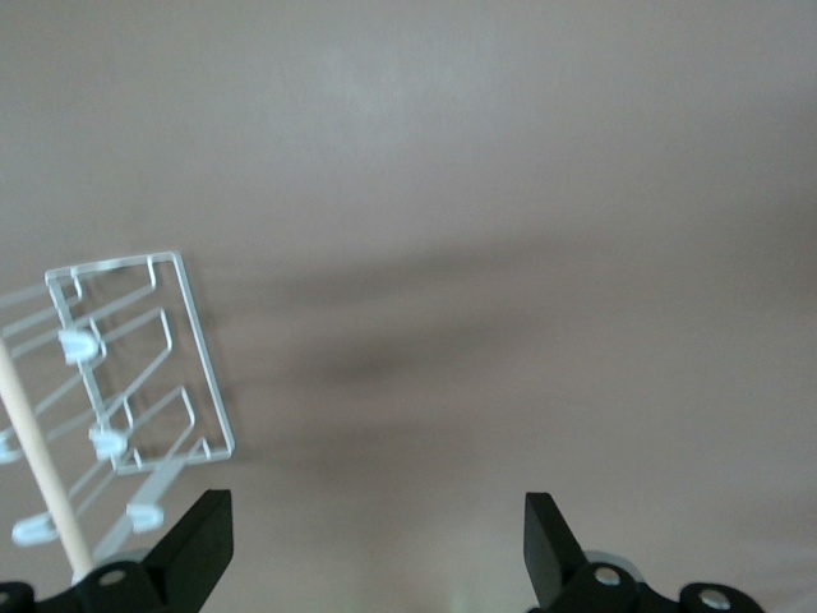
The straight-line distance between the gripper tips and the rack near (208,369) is 41.5 centimeters.
